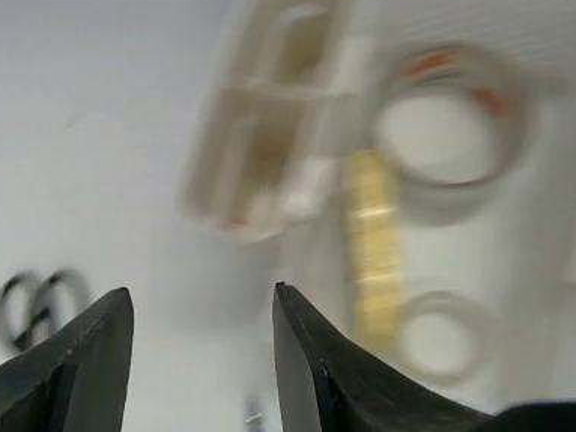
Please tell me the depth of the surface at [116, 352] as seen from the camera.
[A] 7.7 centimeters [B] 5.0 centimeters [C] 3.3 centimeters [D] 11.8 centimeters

D

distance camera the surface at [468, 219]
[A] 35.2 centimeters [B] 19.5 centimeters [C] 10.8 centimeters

A

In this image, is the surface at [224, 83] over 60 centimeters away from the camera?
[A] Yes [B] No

B

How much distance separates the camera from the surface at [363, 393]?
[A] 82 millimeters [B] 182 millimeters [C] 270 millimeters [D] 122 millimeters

A

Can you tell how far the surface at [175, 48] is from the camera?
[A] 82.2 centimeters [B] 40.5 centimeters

B

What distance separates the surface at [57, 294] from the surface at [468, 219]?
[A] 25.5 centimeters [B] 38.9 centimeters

A

